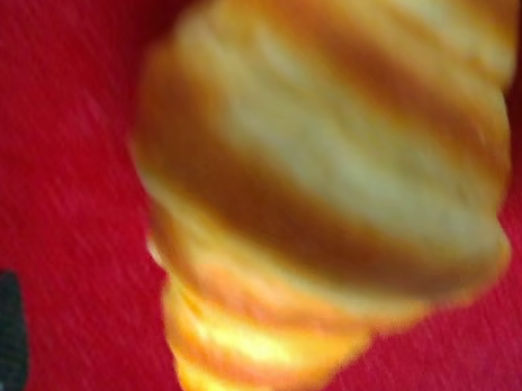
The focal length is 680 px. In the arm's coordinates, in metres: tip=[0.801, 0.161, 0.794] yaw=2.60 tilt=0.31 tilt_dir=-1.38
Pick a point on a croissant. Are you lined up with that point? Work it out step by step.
Croissant: pixel (336, 151)
Spot straight below the gripper: (339, 227)
Error right in the picture: about 0.005 m
Error up in the picture: about 0.029 m
Picture right, in the arm's axes = (cos(yaw), sin(yaw)) = (cos(2.60), sin(2.60)) = (-0.857, 0.516)
Picture up, in the arm's axes = (-sin(yaw), cos(yaw)) = (-0.516, -0.857)
Move = error right * picture right + error up * picture up = 0.005 * (-0.857, 0.516) + 0.029 * (-0.516, -0.857) = (-0.019, -0.022) m
Target = tip + move = (0.801, 0.161) + (-0.019, -0.022) = (0.782, 0.139) m
Distance to move = sqrt((-0.019)^2 + (-0.022)^2) = 0.029 m
Lined up (within 0.02 m)? 0.029 >= 0.02, so no
